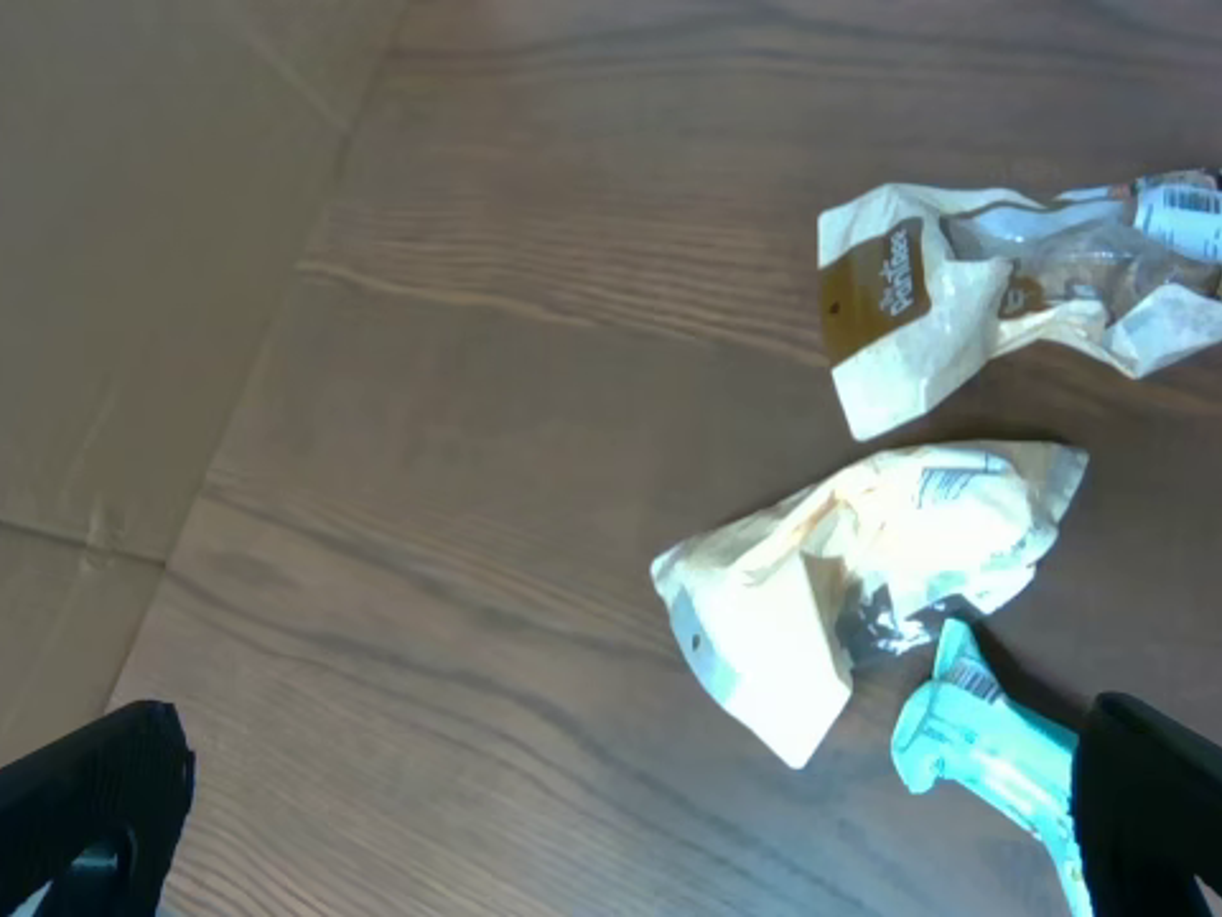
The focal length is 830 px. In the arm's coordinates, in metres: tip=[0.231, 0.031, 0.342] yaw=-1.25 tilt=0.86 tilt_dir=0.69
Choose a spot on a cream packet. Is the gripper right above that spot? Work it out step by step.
Cream packet: pixel (1136, 268)
Where the gripper would land: (852, 750)
Gap right in the picture ≈ 0.149 m
Gap up in the picture ≈ 0.207 m
Picture right, in the arm's axes = (cos(yaw), sin(yaw)) = (cos(-1.25), sin(-1.25)) = (0.315, -0.949)
Picture up, in the arm's axes = (-sin(yaw), cos(yaw)) = (0.949, 0.315)
Move = gap right × picture right + gap up × picture up = 0.149 × (0.315, -0.949) + 0.207 × (0.949, 0.315) = (0.243, -0.076) m
New position = tip + move = (0.231, 0.031) + (0.243, -0.076) = (0.474, -0.045) m
Distance to move = √(0.243² + (-0.076)²) = 0.255 m
Lined up (within 0.02 m)? 0.255 ≥ 0.02, so no
